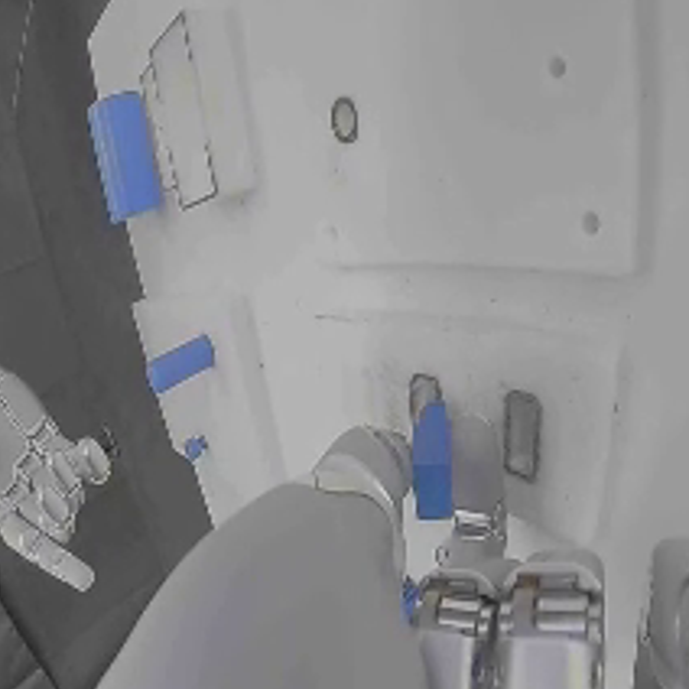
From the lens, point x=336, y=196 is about 0.160 m away.
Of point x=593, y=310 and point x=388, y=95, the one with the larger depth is point x=388, y=95.
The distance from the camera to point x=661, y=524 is 0.105 m.
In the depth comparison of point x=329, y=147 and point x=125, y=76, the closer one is point x=329, y=147.
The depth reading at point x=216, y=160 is 0.190 m.
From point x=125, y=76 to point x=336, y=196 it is 0.210 m.
